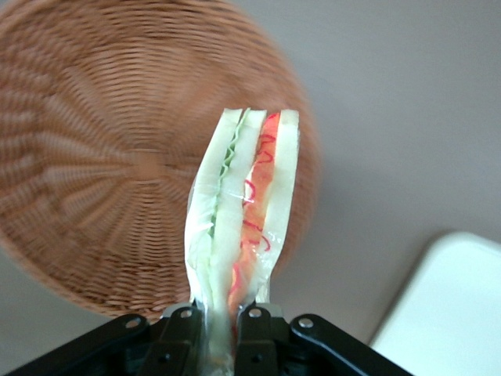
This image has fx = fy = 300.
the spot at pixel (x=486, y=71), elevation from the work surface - 0.0 centimetres
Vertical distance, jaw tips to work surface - 15.3 centimetres
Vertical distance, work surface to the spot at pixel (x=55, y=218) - 1.5 centimetres
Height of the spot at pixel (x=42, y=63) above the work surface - 2.5 centimetres
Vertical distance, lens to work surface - 29.6 centimetres
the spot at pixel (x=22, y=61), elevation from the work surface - 3.7 centimetres
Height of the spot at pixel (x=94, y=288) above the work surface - 4.1 centimetres
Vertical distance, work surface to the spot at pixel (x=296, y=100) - 5.6 centimetres
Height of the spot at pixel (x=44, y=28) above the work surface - 4.2 centimetres
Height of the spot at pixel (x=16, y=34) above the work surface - 4.8 centimetres
